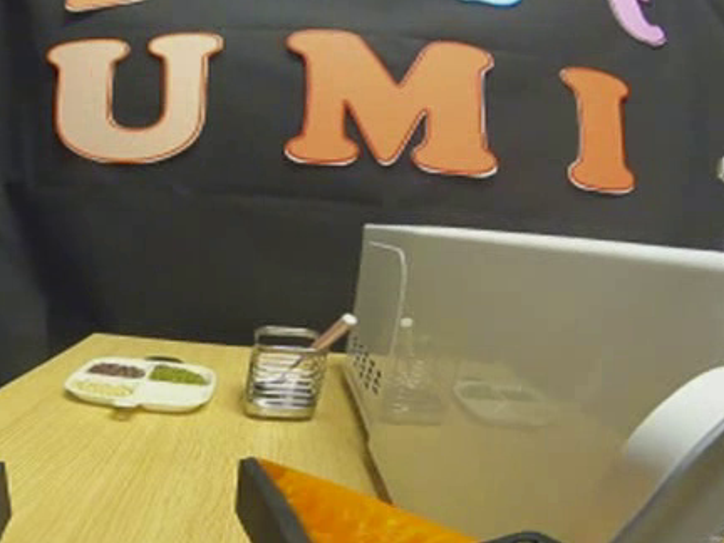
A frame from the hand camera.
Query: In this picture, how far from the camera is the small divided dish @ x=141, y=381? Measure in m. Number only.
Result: 0.596
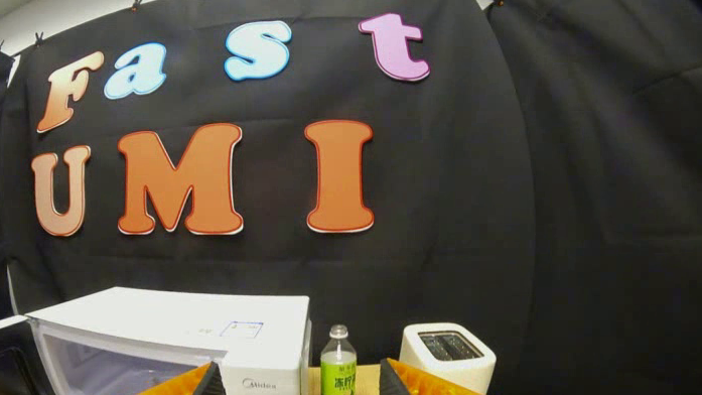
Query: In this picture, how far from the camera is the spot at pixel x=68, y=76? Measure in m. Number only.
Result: 0.686
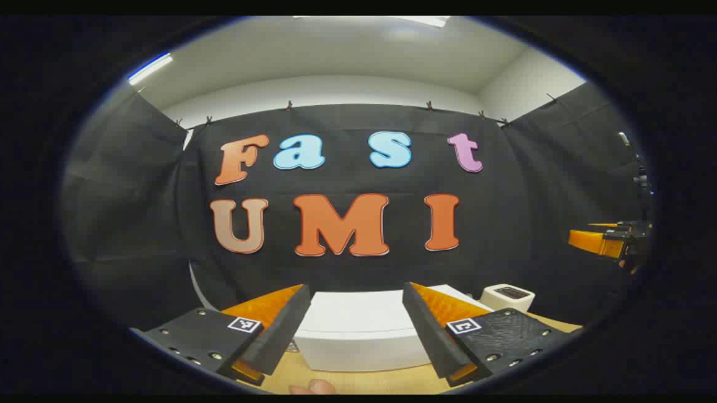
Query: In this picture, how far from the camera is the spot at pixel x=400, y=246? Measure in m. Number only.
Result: 0.763
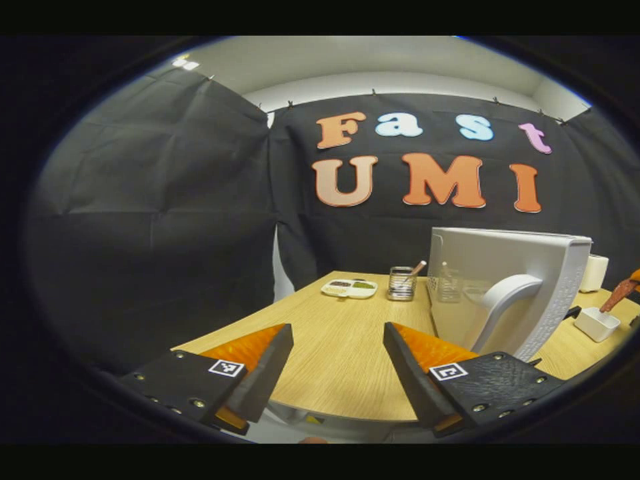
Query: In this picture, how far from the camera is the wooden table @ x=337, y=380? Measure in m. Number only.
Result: 0.250
